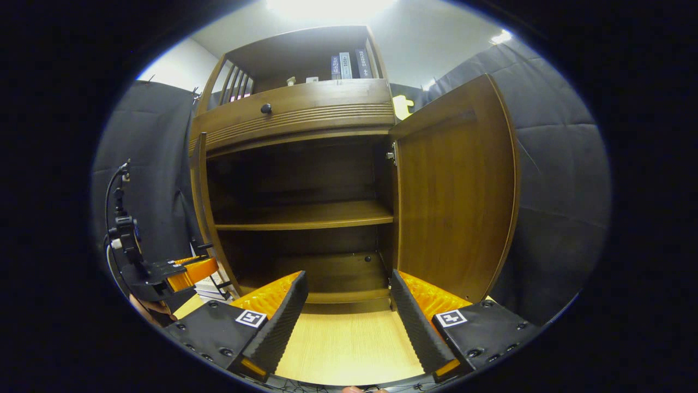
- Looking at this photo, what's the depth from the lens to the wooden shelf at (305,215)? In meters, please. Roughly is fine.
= 0.48
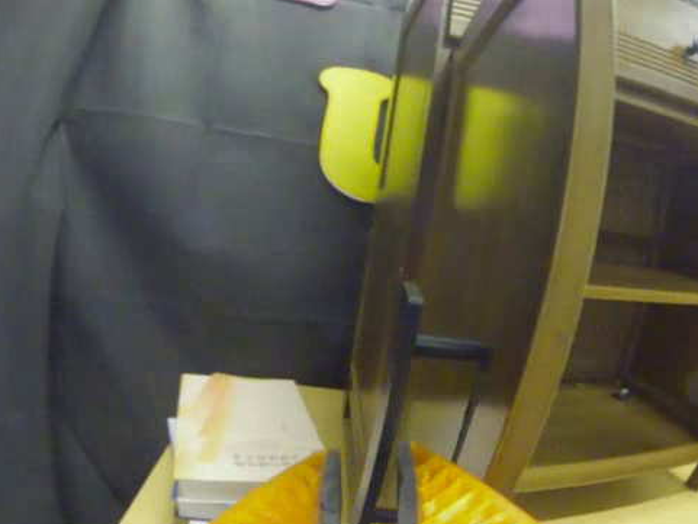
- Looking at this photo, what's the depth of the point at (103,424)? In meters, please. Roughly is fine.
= 0.80
